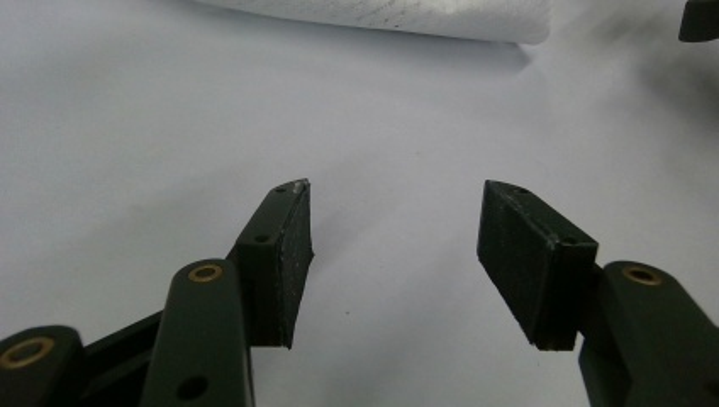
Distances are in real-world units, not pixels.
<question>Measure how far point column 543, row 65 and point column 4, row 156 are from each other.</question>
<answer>~25.3cm</answer>
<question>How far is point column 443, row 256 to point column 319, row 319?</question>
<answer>~5.7cm</answer>
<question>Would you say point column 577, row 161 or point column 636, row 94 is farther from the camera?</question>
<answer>point column 636, row 94</answer>
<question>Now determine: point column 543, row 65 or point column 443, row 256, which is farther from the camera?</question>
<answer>point column 543, row 65</answer>
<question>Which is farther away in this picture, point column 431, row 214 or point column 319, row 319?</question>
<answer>point column 431, row 214</answer>
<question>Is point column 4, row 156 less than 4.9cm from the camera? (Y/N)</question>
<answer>N</answer>
